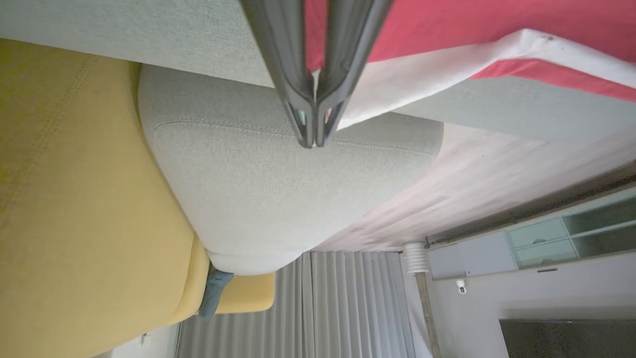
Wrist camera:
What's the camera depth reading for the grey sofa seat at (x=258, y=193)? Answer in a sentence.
In camera coordinates, the grey sofa seat at (x=258, y=193) has a depth of 0.51 m.
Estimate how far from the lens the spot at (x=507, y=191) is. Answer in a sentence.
The camera sees the spot at (x=507, y=191) at a depth of 1.70 m.
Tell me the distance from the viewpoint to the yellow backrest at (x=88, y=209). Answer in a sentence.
Measured from the camera, the yellow backrest at (x=88, y=209) is 0.30 m away.
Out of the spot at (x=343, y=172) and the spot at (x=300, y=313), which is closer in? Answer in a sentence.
When the spot at (x=343, y=172) and the spot at (x=300, y=313) are compared by distance to the camera, the closer is the spot at (x=343, y=172).
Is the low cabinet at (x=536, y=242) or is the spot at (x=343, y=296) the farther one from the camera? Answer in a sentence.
Of the pair the low cabinet at (x=536, y=242) and the spot at (x=343, y=296), the one farther out is the spot at (x=343, y=296).
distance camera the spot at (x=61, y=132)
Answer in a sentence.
Along the camera's viewing axis, the spot at (x=61, y=132) is 0.26 m out.
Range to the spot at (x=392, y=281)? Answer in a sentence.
Measured from the camera, the spot at (x=392, y=281) is 3.64 m away.
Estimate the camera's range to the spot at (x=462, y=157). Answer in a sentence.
The spot at (x=462, y=157) has a depth from the camera of 1.20 m.
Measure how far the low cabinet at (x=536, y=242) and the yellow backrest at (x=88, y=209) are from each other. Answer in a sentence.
Between the low cabinet at (x=536, y=242) and the yellow backrest at (x=88, y=209), the distance is 2.56 m.
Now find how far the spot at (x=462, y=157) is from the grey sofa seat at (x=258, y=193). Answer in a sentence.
The spot at (x=462, y=157) lies at a distance from the grey sofa seat at (x=258, y=193) of about 1.09 m.
